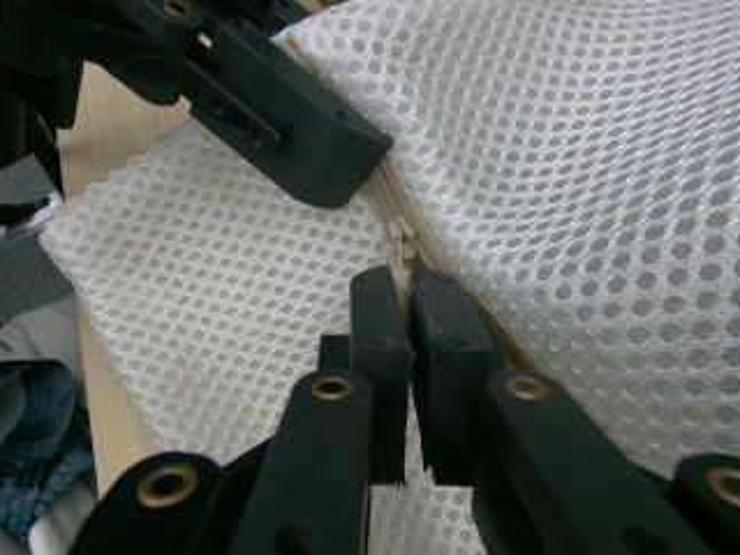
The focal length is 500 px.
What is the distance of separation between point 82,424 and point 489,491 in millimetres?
221

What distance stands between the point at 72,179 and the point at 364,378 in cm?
23.7

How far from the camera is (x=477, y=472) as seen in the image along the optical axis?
7.1 centimetres

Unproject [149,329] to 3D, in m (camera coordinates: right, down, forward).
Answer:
(-0.057, 0.013, 0.128)

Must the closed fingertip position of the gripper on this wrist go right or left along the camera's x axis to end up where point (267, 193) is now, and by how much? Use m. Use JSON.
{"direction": "left", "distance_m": 0.037}

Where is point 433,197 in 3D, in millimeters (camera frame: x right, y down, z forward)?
(13, -16, 102)

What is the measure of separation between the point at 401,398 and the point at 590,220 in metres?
0.054

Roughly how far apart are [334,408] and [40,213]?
1306 millimetres

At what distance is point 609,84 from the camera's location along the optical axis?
0.118m

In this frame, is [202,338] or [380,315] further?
[202,338]

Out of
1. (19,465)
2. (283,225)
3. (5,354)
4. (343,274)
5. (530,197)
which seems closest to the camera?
(530,197)

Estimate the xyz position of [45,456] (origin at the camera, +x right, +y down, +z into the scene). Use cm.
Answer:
(-13.8, 7.6, 20.9)

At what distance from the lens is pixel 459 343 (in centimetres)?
7.4

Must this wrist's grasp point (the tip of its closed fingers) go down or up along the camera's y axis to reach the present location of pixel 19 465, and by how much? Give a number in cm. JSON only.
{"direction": "down", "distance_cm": 7.2}

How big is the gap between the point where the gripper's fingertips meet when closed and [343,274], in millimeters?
20

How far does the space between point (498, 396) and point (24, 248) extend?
1.295 meters

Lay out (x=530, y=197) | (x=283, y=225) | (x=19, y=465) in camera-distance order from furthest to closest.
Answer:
(x=19, y=465), (x=283, y=225), (x=530, y=197)

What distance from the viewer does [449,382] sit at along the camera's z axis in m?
0.072

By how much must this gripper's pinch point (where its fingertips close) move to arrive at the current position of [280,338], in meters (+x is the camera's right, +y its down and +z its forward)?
(-0.028, 0.009, 0.013)

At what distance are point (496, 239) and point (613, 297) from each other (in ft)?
0.080

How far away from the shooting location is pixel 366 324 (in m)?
0.079

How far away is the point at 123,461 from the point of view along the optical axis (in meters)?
0.161

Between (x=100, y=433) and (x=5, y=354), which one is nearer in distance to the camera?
(x=100, y=433)

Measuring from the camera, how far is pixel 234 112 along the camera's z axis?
109mm

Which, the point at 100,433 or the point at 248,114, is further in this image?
the point at 100,433

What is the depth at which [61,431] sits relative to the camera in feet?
0.722

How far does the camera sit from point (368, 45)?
12.7cm
